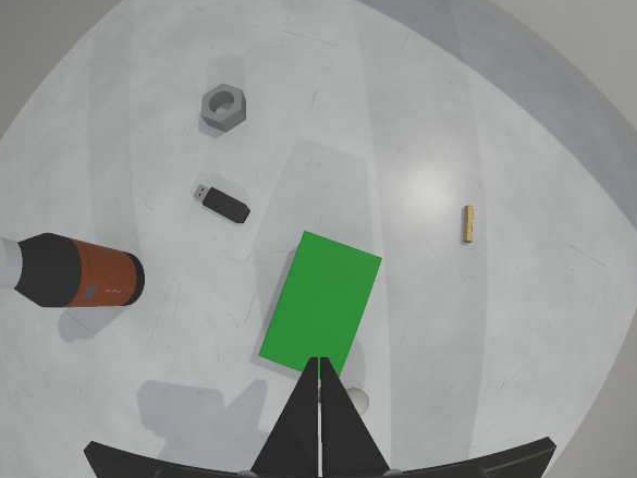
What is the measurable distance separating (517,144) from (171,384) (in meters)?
0.408

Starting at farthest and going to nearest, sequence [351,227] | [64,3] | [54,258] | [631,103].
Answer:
1. [64,3]
2. [631,103]
3. [351,227]
4. [54,258]

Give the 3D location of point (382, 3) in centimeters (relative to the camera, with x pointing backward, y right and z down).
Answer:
(-30.9, 7.7, -28.3)

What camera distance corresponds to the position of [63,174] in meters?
0.279

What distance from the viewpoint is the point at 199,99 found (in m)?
0.288

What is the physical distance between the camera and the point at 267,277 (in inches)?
10.23

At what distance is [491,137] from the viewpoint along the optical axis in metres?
0.279

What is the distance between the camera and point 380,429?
238 mm

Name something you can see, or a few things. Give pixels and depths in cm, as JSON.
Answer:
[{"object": "bottle", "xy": [63, 271], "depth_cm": 15.6}, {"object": "block", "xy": [320, 304], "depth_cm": 22.1}, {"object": "plug", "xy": [222, 204], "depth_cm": 26.3}, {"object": "nut", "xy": [222, 98], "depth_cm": 27.8}]

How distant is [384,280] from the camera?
258 mm

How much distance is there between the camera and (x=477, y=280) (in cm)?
25.7

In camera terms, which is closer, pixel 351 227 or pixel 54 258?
pixel 54 258

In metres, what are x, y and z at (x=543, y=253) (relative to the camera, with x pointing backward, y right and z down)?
(-0.259, 0.220, 0.015)

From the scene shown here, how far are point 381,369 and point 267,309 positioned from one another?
10.7 cm

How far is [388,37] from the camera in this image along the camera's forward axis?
0.981 ft

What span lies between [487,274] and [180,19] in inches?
17.75

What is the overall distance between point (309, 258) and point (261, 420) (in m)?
0.148

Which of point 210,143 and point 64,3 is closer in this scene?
point 210,143
